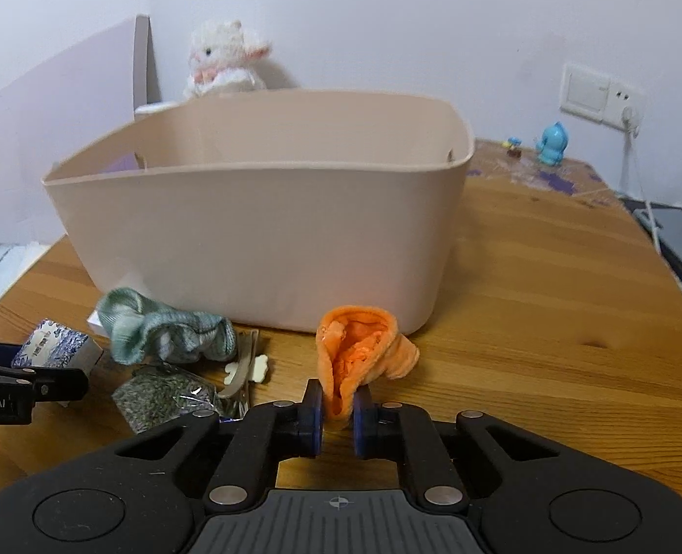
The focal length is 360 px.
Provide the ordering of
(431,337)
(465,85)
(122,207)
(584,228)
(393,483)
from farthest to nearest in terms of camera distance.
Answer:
(465,85)
(584,228)
(431,337)
(122,207)
(393,483)

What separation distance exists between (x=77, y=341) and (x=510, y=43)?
0.69 meters

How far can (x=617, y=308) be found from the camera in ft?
0.81

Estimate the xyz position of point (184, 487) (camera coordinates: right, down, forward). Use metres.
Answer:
(-0.032, 0.042, 0.060)

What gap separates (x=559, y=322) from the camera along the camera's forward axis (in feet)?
0.79

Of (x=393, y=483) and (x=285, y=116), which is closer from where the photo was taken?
(x=393, y=483)

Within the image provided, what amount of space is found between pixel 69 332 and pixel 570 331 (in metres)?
0.35

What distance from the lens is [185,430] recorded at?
0.08 metres

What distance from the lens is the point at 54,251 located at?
35.2 cm

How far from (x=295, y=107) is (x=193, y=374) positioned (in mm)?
265

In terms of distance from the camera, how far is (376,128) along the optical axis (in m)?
0.32

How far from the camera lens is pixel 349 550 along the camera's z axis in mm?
42

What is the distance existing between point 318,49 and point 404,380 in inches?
23.45

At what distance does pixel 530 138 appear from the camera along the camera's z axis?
0.57 meters

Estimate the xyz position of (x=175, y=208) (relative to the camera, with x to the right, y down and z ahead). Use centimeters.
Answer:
(-8.6, -3.7, 17.4)

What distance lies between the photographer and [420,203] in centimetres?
15.7

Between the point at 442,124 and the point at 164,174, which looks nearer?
the point at 164,174

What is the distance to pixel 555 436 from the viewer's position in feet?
0.55

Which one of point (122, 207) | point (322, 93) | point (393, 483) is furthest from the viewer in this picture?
point (322, 93)

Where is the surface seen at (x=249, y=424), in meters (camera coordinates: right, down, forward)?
(-0.022, 0.036, 0.082)

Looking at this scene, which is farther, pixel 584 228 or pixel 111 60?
pixel 111 60

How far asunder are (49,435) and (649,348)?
1.466 feet

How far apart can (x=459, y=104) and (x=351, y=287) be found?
0.53 metres
